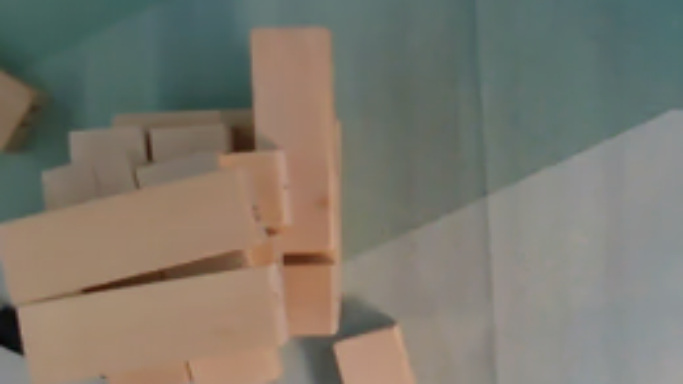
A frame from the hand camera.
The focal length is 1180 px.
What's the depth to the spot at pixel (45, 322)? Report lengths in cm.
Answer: 36.9 centimetres
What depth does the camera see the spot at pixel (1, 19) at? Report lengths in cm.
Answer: 46.6 centimetres
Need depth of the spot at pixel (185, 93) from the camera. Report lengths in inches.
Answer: 18.0 inches
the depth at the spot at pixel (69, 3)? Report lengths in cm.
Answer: 46.2 centimetres
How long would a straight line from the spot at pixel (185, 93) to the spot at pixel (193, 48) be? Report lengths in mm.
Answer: 17 millimetres
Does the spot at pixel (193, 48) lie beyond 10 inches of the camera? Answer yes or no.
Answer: yes
